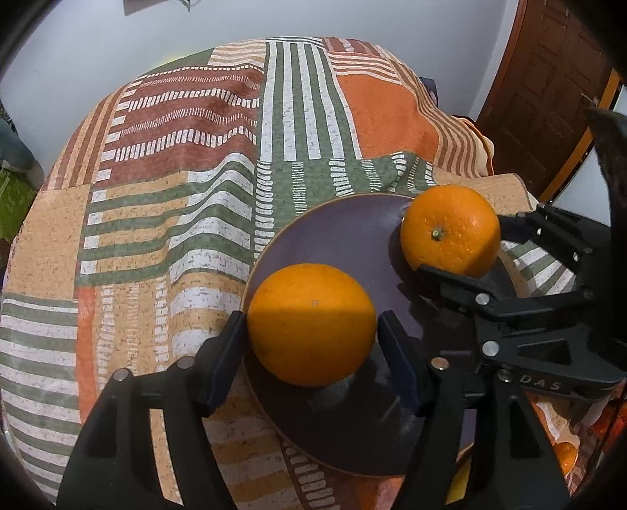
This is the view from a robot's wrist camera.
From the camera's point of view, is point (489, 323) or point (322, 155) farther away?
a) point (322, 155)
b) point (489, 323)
a)
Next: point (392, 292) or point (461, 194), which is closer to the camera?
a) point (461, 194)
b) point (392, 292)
a)
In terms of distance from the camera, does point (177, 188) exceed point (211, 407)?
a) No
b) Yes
b)
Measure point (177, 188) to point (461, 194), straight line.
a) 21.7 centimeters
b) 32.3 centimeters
a)
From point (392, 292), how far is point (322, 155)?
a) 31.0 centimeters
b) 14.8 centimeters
b)
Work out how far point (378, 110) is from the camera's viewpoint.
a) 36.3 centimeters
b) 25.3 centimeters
b)
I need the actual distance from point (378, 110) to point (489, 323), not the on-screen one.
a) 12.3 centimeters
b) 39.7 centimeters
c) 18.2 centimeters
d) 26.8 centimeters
d)
